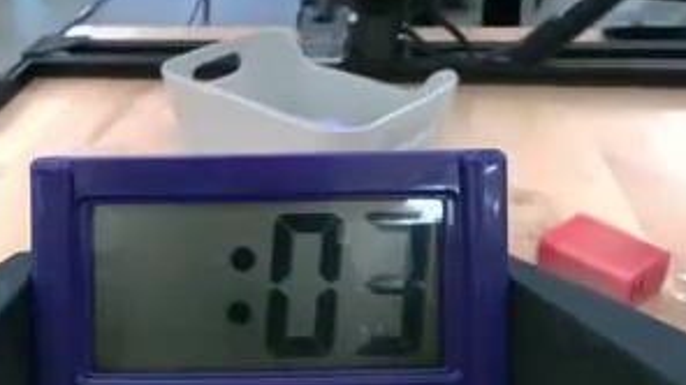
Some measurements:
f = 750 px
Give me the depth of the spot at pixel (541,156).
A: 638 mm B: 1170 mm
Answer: A: 638 mm
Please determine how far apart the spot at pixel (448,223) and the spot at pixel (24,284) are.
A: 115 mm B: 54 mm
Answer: B: 54 mm
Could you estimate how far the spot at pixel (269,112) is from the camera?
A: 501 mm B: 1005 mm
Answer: A: 501 mm
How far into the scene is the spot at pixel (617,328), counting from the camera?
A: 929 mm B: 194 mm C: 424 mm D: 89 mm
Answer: D: 89 mm
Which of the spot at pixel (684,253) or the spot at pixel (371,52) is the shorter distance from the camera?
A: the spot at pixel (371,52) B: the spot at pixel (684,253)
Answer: B: the spot at pixel (684,253)
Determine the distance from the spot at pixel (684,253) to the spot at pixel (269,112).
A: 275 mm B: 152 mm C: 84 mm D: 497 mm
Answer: A: 275 mm
